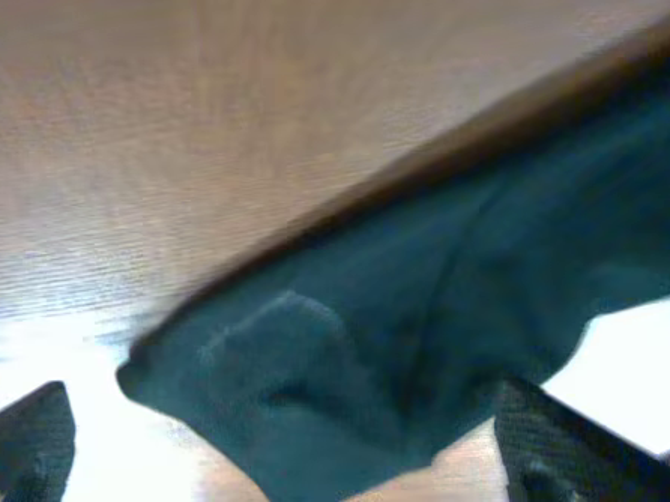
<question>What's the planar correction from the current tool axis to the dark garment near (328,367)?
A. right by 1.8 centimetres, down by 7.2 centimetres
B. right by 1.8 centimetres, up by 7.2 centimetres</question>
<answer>A</answer>
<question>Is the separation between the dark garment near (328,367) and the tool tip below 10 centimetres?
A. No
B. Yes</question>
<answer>A</answer>
